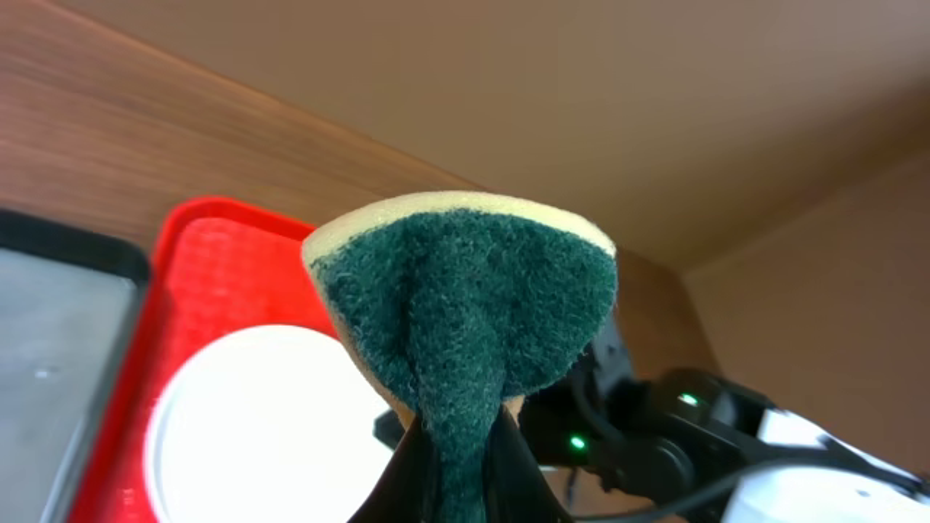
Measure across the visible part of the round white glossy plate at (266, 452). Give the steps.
Real size ≈ 17.0 cm
Opposite edges: (148, 424), (372, 424)
Apparent size = 372 - 148 = 224 px
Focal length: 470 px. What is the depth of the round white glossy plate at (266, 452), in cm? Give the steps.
Distance = focal length · real size / apparent size = 470 · 17.0 / 224 = 35.7 cm
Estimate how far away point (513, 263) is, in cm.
7.8
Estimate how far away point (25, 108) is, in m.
0.38
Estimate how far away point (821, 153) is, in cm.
76.1
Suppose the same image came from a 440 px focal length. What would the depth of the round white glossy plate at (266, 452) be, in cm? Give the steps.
Distance = focal length · real size / apparent size = 440 · 17.0 / 224 = 33.4 cm
